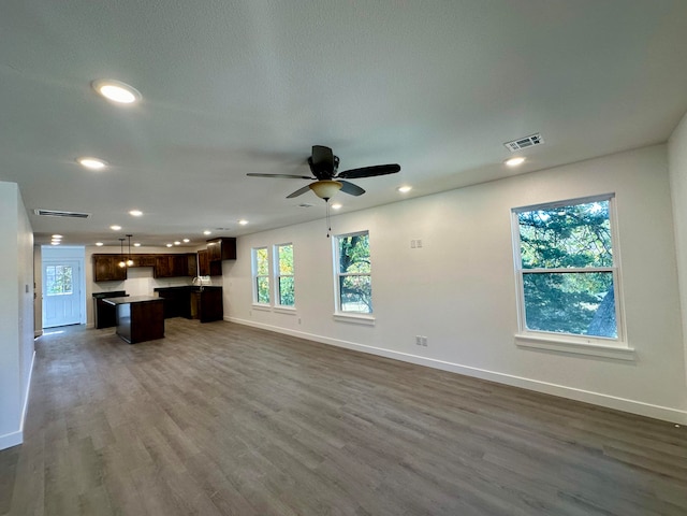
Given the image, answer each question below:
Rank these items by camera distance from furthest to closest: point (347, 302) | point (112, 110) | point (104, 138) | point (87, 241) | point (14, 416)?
point (87, 241), point (347, 302), point (14, 416), point (104, 138), point (112, 110)

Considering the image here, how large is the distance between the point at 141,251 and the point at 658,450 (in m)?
12.1

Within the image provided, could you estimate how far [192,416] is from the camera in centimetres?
305

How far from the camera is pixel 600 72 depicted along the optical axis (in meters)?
1.61

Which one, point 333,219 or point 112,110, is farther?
point 333,219

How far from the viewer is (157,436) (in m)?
2.67

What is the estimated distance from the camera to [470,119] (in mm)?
2066

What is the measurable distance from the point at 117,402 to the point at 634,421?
5.30 metres

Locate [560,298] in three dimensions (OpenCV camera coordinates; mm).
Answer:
(2417, 448, 3285)

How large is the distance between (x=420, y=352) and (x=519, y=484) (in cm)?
240

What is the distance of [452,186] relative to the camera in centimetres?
383

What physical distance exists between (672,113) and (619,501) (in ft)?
8.59

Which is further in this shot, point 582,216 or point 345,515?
point 582,216

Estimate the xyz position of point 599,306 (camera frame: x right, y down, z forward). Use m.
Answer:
(2.65, 0.51, 3.06)

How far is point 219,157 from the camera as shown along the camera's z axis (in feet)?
8.30

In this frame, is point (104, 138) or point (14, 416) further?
point (14, 416)

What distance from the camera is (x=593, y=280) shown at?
3096mm

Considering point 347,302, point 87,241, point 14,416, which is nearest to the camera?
point 14,416

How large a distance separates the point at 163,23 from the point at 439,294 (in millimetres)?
3878

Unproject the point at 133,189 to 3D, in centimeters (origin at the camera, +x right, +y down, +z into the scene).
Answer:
(-238, -77, 335)

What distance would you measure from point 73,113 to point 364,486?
2.98 m

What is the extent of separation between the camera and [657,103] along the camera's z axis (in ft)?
6.45

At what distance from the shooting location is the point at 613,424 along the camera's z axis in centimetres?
263
